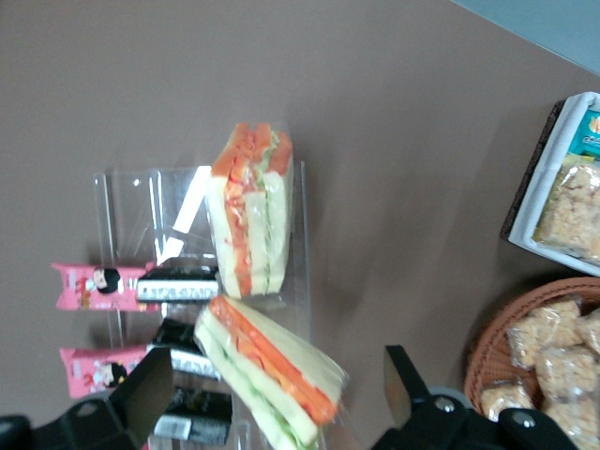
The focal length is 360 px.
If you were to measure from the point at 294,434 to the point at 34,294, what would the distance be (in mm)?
409

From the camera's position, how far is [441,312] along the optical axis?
507 mm

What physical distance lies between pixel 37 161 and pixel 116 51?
168mm

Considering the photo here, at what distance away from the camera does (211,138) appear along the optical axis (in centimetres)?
45.7

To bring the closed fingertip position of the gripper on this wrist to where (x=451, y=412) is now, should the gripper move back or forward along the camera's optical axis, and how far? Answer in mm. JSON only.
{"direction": "back", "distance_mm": 63}

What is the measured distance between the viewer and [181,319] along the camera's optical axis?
41.0 cm

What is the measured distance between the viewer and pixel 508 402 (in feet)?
1.553

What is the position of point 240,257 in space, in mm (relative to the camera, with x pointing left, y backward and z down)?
(48, -274, 24)

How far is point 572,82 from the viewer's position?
481 mm

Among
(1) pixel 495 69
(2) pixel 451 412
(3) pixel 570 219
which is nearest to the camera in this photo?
(2) pixel 451 412

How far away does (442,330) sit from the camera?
0.510 m

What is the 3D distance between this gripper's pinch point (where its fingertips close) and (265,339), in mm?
137

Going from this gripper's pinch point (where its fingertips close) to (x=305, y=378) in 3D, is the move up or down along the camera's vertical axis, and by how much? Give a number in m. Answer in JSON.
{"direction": "down", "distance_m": 0.057}

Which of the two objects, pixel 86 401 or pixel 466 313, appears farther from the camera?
pixel 466 313

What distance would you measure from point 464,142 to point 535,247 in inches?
6.35

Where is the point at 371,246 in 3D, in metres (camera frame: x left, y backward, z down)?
(-0.091, -0.488, 0.028)

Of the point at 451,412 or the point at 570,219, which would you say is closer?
the point at 451,412

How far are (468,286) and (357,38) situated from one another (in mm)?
365

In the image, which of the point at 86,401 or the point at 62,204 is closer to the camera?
the point at 86,401

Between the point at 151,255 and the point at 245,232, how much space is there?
269 millimetres

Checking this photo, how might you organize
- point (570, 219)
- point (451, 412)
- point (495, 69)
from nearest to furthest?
point (451, 412)
point (570, 219)
point (495, 69)

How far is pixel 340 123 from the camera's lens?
1.531 ft

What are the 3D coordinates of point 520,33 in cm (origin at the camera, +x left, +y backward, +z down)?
(-28.5, -47.0, -25.3)

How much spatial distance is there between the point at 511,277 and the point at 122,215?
0.535 metres

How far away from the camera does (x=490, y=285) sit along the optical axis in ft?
1.665

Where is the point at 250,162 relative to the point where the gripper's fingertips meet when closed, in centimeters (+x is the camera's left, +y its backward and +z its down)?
(2.6, -8.5, -9.5)

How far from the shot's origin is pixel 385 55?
461 millimetres
